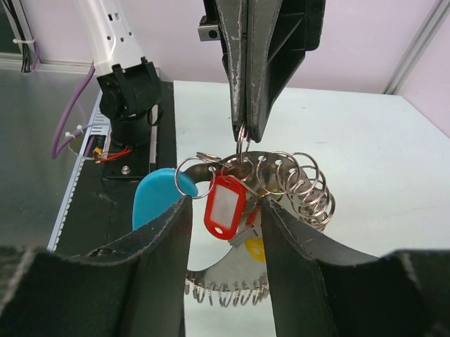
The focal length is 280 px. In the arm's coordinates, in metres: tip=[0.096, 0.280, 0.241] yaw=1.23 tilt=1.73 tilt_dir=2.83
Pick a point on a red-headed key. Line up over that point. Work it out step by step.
Red-headed key: pixel (227, 199)
Spot straight below the gripper: (224, 210)
Gap right in the image ≈ 0.001 m
Gap up in the image ≈ 0.003 m
Image right, in the arm's axes = (cos(yaw), sin(yaw)) = (cos(1.23), sin(1.23)) = (0.334, 0.942)
Image up, in the arm's axes = (-sin(yaw), cos(yaw)) = (-0.942, 0.334)
Move = gap right · image right + gap up · image up = 0.001 · (0.334, 0.942) + 0.003 · (-0.942, 0.334) = (-0.002, 0.002) m
Goal = tip + move = (0.096, 0.280) + (-0.002, 0.002) = (0.094, 0.282) m
Length of the move = √((-0.002)² + 0.002²) = 0.003 m
Already lined up (within 0.02 m)? 0.003 < 0.02, so yes
